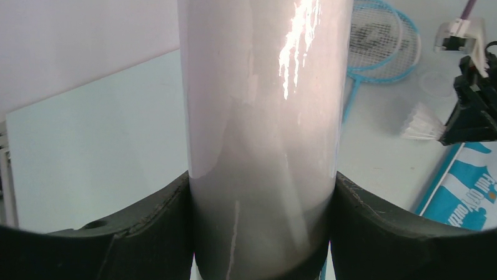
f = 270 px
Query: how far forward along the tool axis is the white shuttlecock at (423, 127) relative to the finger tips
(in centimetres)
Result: 21.4 cm
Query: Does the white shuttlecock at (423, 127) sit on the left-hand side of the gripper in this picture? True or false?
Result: false
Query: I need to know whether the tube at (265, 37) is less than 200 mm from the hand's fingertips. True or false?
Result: true
